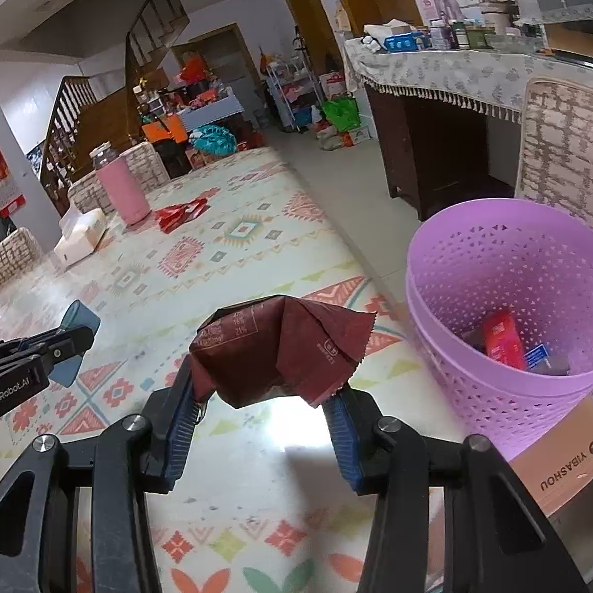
Estimate the physical length of the dark red wrapper from the picture. (Unit: centimetres) Round it. Just the number.
6
Seen from the camera, which is farther off, the dark red wrapper or the worktop?
worktop
What's the distance from my viewpoint to the purple basket (centimetres)? Round it. Just the number.
27
